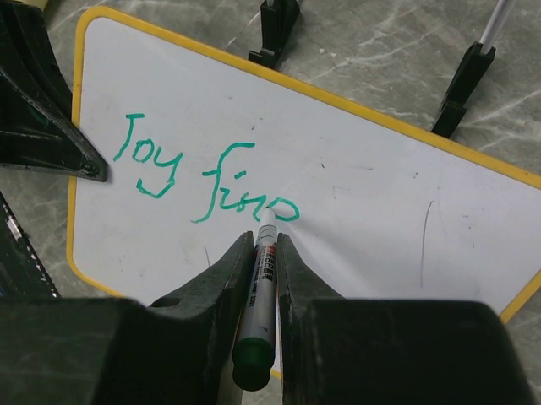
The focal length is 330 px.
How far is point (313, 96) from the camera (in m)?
0.177
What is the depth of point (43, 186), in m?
0.364
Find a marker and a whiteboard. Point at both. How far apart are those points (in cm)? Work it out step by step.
Marker: pixel (254, 345), depth ≈ 8.1 cm
Whiteboard: pixel (395, 211), depth ≈ 18.7 cm
Offset in the image plane ≈ 7.8 cm
Depth offset = 18.7 − 8.1 = 10.6 cm
Straight-line distance = √(offset in the image plane² + depth offset²) = √(7.8² + 10.6²) = 13.2 cm
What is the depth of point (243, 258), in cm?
11.4
